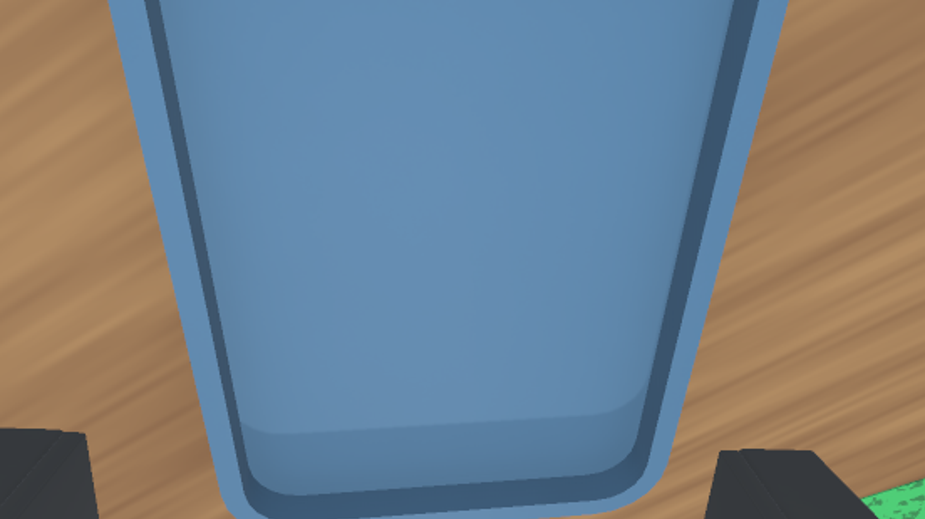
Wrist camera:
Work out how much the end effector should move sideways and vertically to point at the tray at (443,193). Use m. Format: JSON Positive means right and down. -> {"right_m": 0.005, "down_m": -0.017}
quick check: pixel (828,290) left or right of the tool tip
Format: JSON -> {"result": "right"}
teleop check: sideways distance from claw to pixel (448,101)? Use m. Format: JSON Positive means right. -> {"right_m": 0.006}
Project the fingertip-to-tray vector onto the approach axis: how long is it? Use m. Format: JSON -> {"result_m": 0.059}
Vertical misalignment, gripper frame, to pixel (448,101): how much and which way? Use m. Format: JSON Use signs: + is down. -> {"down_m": -0.033}
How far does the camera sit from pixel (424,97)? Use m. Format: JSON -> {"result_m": 0.117}
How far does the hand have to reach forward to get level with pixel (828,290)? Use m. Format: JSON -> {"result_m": 0.074}
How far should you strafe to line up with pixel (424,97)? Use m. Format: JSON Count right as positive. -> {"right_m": 0.002}
